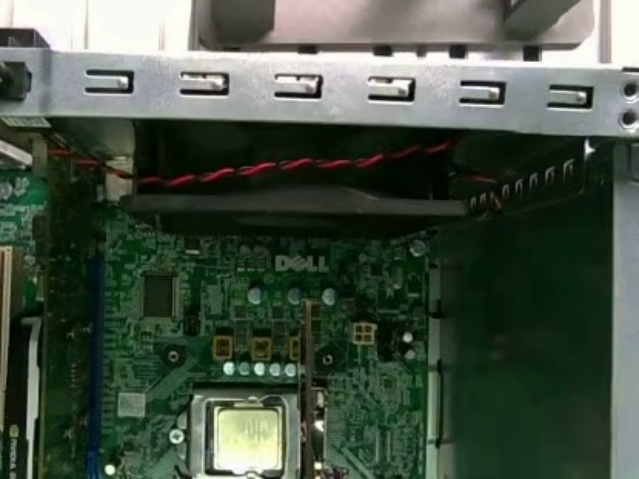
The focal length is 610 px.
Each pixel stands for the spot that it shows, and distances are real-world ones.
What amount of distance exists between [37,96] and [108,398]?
0.187 meters

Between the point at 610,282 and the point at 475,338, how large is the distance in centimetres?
10.4

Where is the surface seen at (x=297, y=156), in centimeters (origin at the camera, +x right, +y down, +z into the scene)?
(-0.6, -2.1, 15.7)

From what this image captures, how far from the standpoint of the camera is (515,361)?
22.4cm

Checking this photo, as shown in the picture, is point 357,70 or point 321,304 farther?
point 321,304

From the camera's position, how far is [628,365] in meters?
0.165

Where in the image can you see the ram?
(308,398)

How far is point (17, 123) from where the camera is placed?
0.150 meters

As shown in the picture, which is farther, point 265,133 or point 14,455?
point 14,455

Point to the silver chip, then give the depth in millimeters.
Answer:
[247,439], 285 millimeters

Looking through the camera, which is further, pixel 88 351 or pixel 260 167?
pixel 88 351

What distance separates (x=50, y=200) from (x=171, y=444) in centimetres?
13.5

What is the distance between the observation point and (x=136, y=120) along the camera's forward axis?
0.146 meters

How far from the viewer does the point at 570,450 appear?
183mm

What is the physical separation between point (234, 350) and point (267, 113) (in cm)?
17.3

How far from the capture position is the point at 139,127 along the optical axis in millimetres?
153

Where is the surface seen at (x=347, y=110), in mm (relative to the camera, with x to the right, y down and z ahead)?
(6, -30, 146)

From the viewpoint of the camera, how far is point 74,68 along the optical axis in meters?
0.139

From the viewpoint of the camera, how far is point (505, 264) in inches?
9.32
